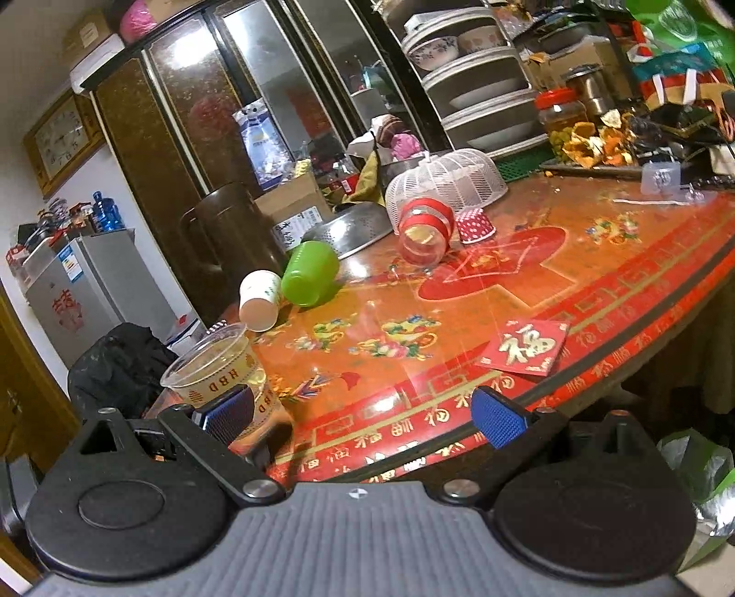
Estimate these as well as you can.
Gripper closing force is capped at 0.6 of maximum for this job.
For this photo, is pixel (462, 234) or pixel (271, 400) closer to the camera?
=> Between pixel (462, 234) and pixel (271, 400), the lens is nearest to pixel (271, 400).
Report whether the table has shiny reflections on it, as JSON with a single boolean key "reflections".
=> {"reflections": true}
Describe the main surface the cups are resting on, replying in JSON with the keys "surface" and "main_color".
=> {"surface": "table", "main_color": "red-orange"}
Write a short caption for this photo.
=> Gripper facing a cluttered household table
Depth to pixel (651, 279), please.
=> Seen from the camera, pixel (651, 279) lies at a depth of 16.9cm.
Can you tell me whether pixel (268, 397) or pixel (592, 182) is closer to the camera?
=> In this photo, of pixel (268, 397) and pixel (592, 182), the one closer to the camera is pixel (268, 397).
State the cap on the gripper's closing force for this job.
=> The closing force is capped at 0.6 of maximum.
